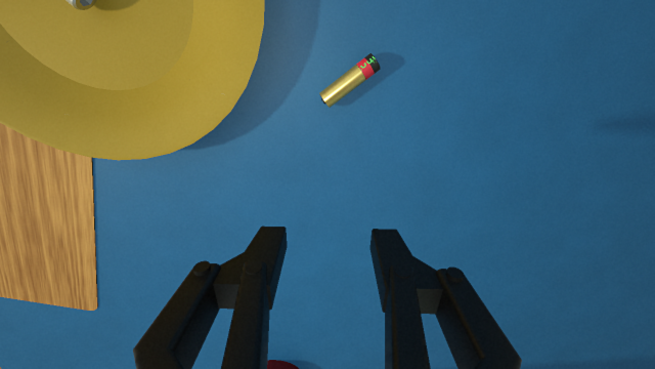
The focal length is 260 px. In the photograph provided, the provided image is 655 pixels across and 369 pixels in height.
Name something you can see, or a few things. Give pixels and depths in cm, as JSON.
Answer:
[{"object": "battery", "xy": [350, 80], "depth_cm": 20.4}]

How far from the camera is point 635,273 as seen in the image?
13.09 inches

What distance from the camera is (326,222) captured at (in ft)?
0.900

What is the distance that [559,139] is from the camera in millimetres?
250

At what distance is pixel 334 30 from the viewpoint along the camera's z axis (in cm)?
20.2

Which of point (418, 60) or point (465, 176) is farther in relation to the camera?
point (465, 176)

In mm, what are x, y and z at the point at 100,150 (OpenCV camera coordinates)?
(-181, -27, 209)

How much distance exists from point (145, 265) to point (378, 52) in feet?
1.031

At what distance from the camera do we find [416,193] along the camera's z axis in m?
0.266

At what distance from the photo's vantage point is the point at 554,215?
11.32 inches

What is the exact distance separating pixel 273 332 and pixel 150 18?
349 millimetres

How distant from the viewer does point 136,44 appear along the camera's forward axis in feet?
0.635

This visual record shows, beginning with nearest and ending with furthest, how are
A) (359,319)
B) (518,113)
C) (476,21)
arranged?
1. (476,21)
2. (518,113)
3. (359,319)

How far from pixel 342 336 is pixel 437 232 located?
0.192 meters

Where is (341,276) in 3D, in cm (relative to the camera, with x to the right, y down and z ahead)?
(1.6, 10.7, 30.6)

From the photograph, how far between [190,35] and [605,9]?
12.59 inches

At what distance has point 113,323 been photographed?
1.039ft

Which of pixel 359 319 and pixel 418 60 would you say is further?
pixel 359 319
